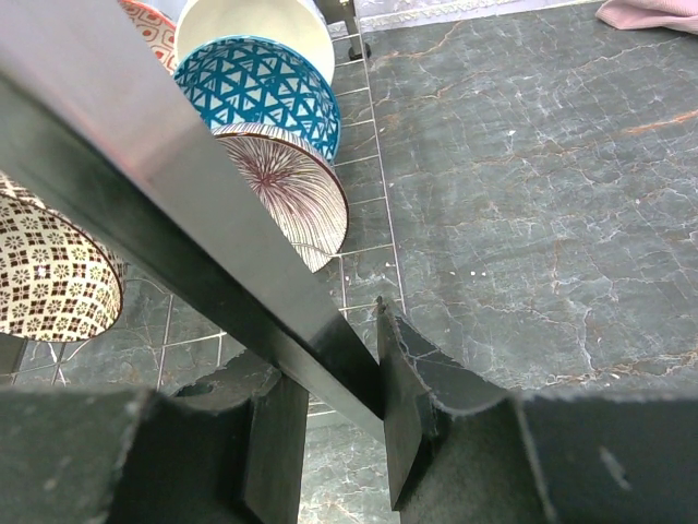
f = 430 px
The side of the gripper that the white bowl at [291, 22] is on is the left.
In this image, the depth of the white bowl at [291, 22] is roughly 32.6 centimetres.
